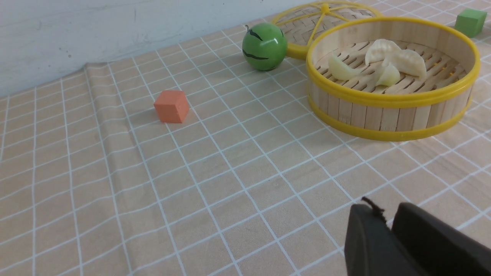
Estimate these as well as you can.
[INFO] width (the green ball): 0.073 metres
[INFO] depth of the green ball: 0.557 metres
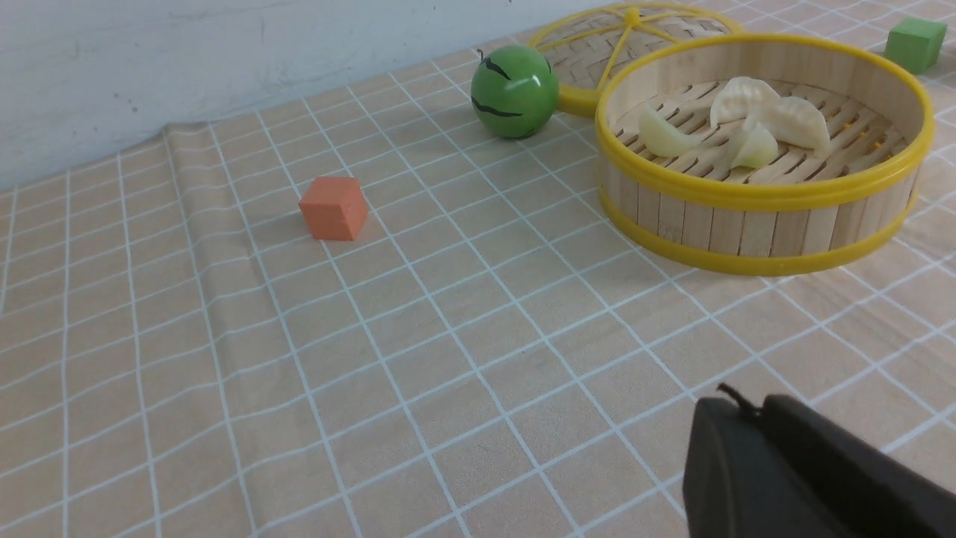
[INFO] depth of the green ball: 0.558 metres
